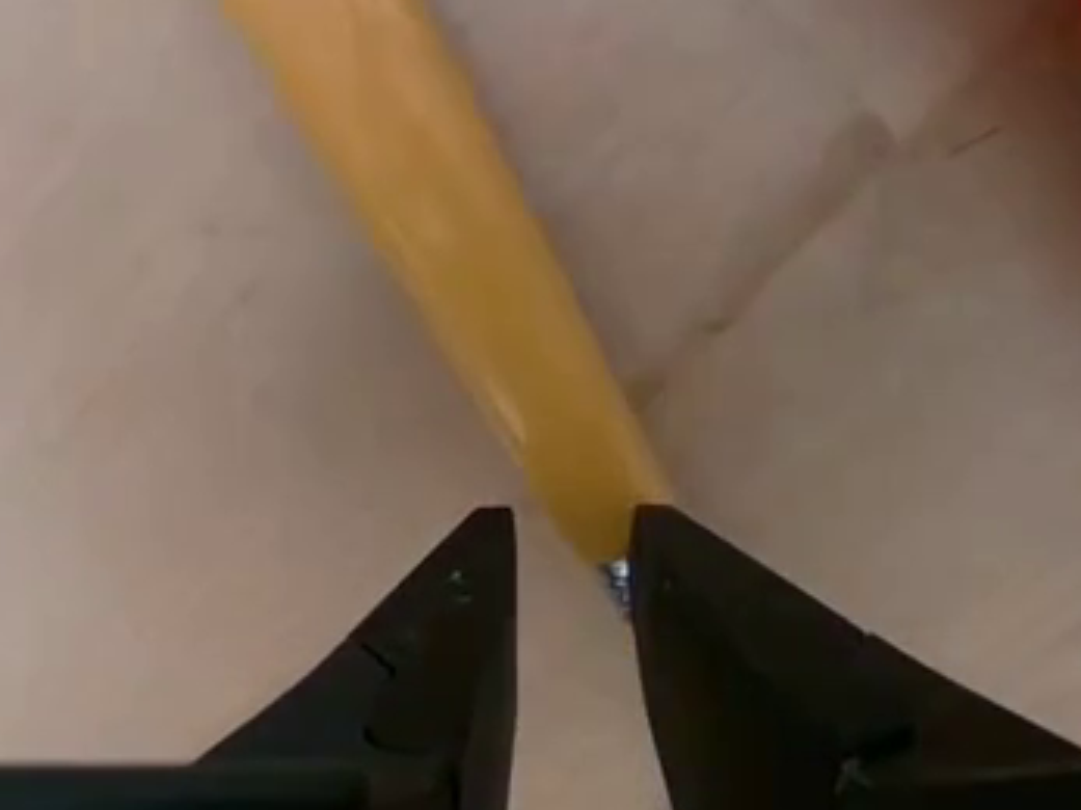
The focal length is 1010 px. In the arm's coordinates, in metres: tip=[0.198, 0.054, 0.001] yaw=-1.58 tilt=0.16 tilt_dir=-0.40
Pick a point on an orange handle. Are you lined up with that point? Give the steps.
Orange handle: at (574, 481)
Going straight down, the gripper lands at: (568, 548)
Error right in the picture: about 0.001 m
Error up in the picture: about 0.008 m
Picture right, in the arm's axes = (cos(yaw), sin(yaw)) = (cos(-1.58), sin(-1.58)) = (-0.009, -1.000)
Picture up, in the arm's axes = (-sin(yaw), cos(yaw)) = (1.000, -0.009)
Move = error right * picture right + error up * picture up = 0.001 * (-0.009, -1.000) + 0.008 * (1.000, -0.009) = (0.008, -0.001) m
Target = tip + move = (0.198, 0.054) + (0.008, -0.001) = (0.206, 0.053) m
Length of the move = sqrt(0.008^2 + (-0.001)^2) = 0.008 m
Lined up (within 0.02 m)? 0.008 < 0.02, so yes
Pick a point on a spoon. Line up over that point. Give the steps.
Spoon: at (409, 163)
Going straight down, the gripper lands at: (568, 548)
Error right in the picture: about -0.017 m
Error up in the picture: about 0.043 m
Picture right, in the arm's axes = (cos(yaw), sin(yaw)) = (cos(-1.58), sin(-1.58)) = (-0.009, -1.000)
Picture up, in the arm's axes = (-sin(yaw), cos(yaw)) = (1.000, -0.009)
Move = error right * picture right + error up * picture up = -0.017 * (-0.009, -1.000) + 0.043 * (1.000, -0.009) = (0.043, 0.017) m
Target = tip + move = (0.198, 0.054) + (0.043, 0.017) = (0.241, 0.071) m
Length of the move = sqrt(0.043^2 + 0.017^2) = 0.046 m
Lined up before the move (within 0.02 m)? 0.046 >= 0.02, so no
